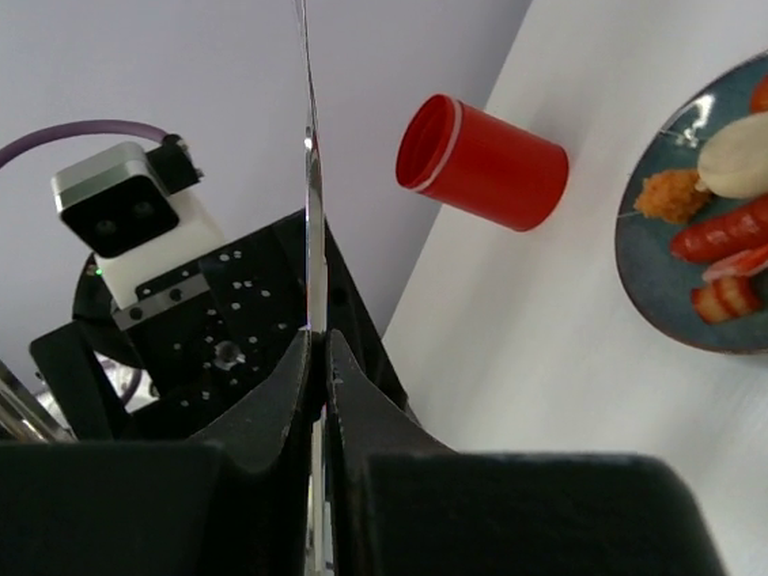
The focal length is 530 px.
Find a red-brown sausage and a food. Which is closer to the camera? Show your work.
Red-brown sausage: pixel (736, 231), depth ≈ 33.6 cm
Food: pixel (669, 197), depth ≈ 38.1 cm
Comparison: 33.6 < 38.1
Answer: red-brown sausage
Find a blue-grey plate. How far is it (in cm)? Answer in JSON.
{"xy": [661, 280], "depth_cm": 39.5}
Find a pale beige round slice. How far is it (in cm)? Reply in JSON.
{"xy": [733, 158], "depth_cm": 33.1}
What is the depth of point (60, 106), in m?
0.719
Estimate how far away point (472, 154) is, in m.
0.523
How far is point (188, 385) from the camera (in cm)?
24.5
